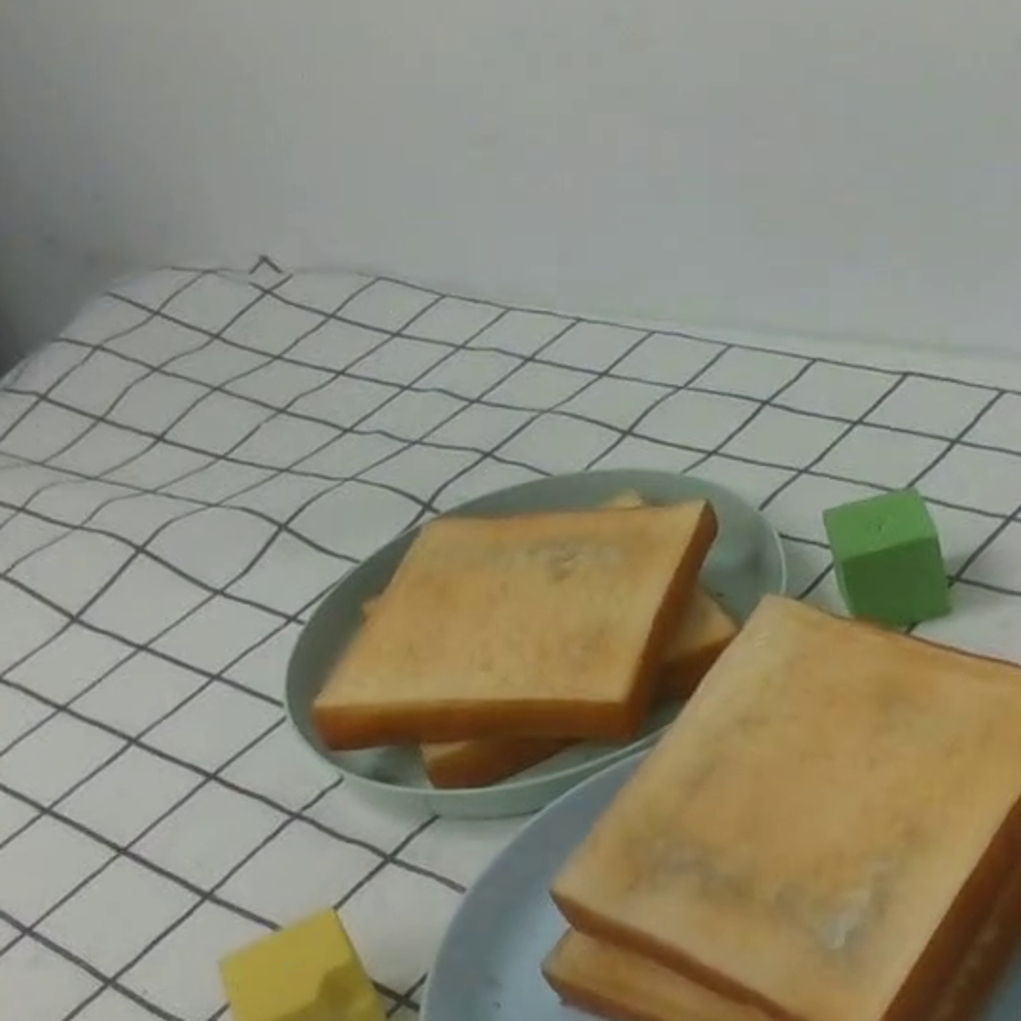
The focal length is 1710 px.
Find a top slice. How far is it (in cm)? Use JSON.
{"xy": [792, 860], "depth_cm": 44.9}
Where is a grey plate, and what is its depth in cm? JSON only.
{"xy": [749, 561], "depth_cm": 63.2}
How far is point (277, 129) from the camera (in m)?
0.903
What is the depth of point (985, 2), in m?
0.634
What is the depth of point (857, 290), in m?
0.750
